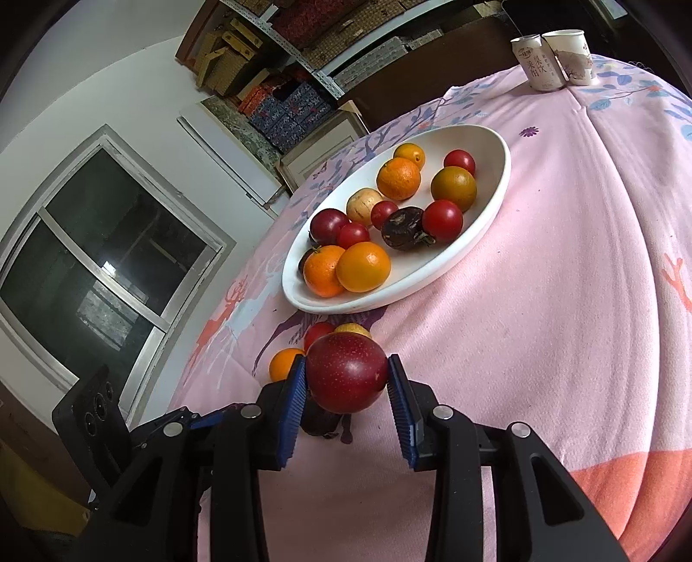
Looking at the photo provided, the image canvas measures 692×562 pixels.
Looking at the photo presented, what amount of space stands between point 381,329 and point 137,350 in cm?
139.8

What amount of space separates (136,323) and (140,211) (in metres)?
0.602

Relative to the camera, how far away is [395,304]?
190 millimetres

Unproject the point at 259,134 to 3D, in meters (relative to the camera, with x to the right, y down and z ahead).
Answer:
(-0.579, -1.053, 1.447)

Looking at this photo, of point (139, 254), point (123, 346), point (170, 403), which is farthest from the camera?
point (139, 254)

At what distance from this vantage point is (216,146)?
1251mm

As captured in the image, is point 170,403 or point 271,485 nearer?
point 271,485

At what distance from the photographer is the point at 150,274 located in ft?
3.649

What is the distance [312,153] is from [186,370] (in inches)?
50.86

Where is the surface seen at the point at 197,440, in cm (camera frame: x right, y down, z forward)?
(-5.0, 4.9, 6.9)

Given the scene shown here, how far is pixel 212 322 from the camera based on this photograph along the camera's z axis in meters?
0.460

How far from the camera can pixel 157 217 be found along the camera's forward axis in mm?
1142

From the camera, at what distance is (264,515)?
0.444 feet

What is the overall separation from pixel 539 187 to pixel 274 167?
1686 mm

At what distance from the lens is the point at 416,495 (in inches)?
3.81

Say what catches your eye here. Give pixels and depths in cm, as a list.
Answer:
- red plum (346, 372): 10.5 cm

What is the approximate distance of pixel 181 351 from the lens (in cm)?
107.0

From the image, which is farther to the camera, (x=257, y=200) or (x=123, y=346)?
(x=257, y=200)
